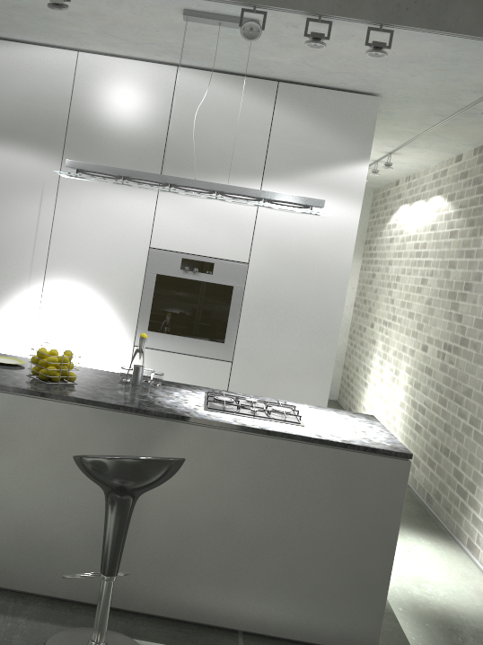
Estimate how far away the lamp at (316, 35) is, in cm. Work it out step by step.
Edges: (319, 17), (319, 49)
True size ≈ 15.7 cm
Size in pixels = 49 - 17 = 32 px
Focal length ≈ 800 px
Distance = focal length · true size / size in pixels = 800 · 15.7 / 32 = 392.5 cm
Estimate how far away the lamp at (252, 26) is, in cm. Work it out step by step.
Edges: (252, 8), (252, 41)
True size ≈ 16.1 cm
Size in pixels = 41 - 8 = 33 px
Distance = focal length · true size / size in pixels = 800 · 16.1 / 33 = 390.3 cm
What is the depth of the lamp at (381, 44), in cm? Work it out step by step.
Edges: (379, 26), (379, 57)
True size ≈ 15.5 cm
Size in pixels = 57 - 26 = 31 px
Distance = focal length · true size / size in pixels = 800 · 15.5 / 31 = 400.0 cm
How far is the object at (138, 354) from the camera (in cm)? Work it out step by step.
Edges: (141, 333), (137, 386)
True size ≈ 28.4 cm
Size in pixels = √((141 - 137)² + (386 - 333)²) = 53 px
Distance = focal length · true size / size in pixels = 800 · 28.4 / 53 = 428.7 cm
